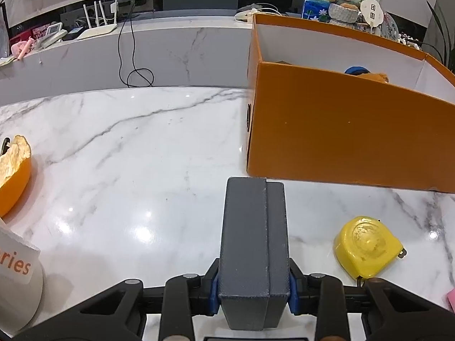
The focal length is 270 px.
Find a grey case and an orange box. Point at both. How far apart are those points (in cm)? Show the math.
Grey case: pixel (254, 244), depth ≈ 12.0 cm
Orange box: pixel (362, 133), depth ≈ 21.8 cm
Gap in the image plane ≈ 12.4 cm
Depth gap = 21.8 - 12.0 = 9.8 cm
Distance = sqrt(gap in the image plane^2 + depth gap^2) = sqrt(12.4^2 + 9.8^2) = 15.8 cm
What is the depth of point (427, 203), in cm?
26.6
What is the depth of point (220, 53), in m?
1.060
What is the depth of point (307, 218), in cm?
23.7
